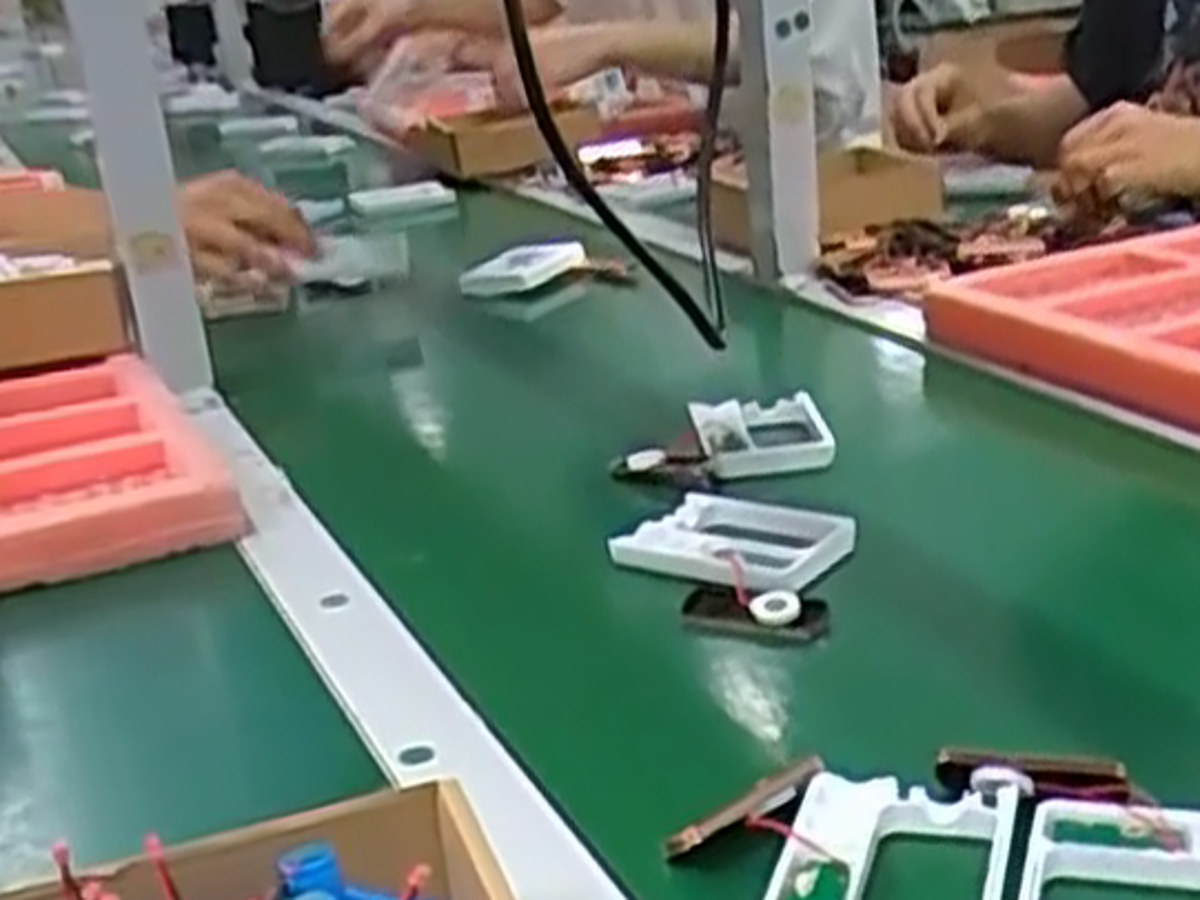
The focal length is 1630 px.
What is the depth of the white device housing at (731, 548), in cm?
74.5
